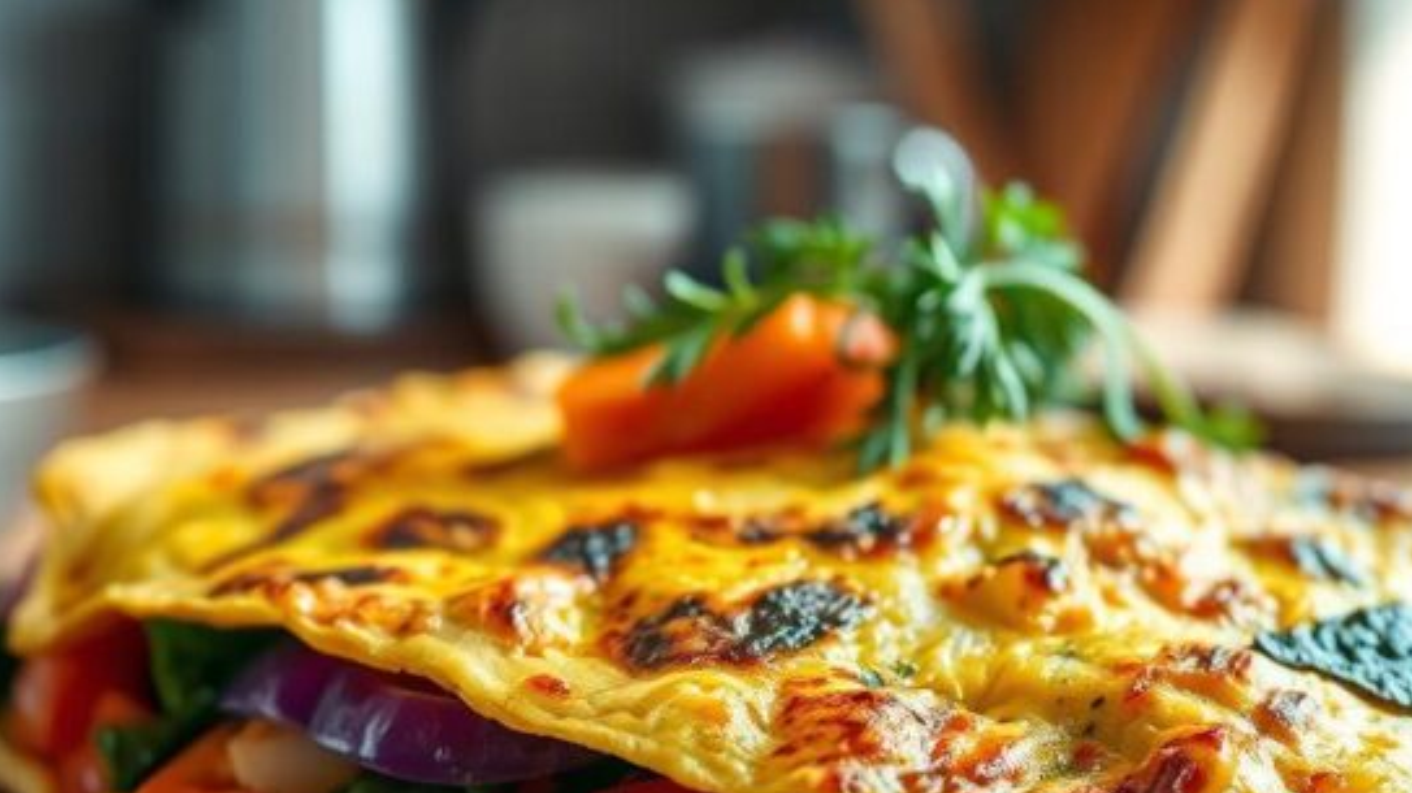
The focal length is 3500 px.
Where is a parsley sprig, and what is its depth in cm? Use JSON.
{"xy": [942, 318], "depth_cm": 42.8}
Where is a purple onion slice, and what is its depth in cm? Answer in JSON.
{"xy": [393, 724], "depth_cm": 38.1}
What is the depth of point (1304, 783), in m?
0.356
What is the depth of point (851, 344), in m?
0.446
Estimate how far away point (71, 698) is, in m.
0.426
